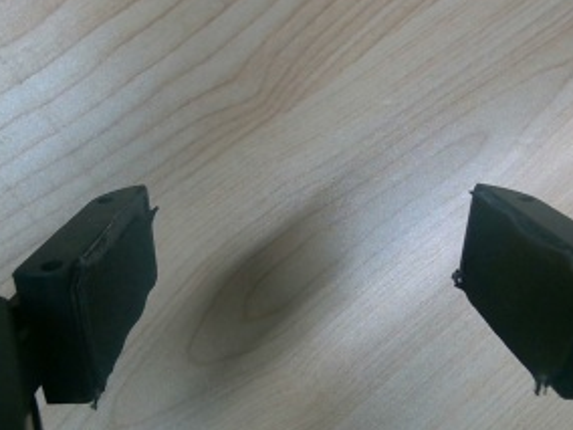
[request] The spot at pixel (505, 21) is how far from the camera in mm? Don't use digits.
[reply] one hundred sixty-one millimetres
[request] What's the camera depth reading for the spot at pixel (196, 136) in mm? Don't use digits.
[reply] one hundred forty-one millimetres
[request] In this picture, how far from the camera is the spot at pixel (380, 301) in mm? Don't use digits.
[reply] one hundred forty-six millimetres
[request] Work out whether the spot at pixel (87, 332) or the spot at pixel (295, 321) is the more distant one.
[reply] the spot at pixel (295, 321)
[request] For the log: distance between the spot at pixel (87, 332) and the spot at pixel (448, 9) in mm? Don't use digits.
[reply] one hundred fifty-six millimetres
[request] Give me the range from the camera to the spot at pixel (448, 9). Give it in mm. Don't use digits.
[reply] one hundred fifty-eight millimetres
[request] How far away from the viewer does the spot at pixel (180, 15) sit in mm? Don't use digits.
[reply] one hundred forty-three millimetres
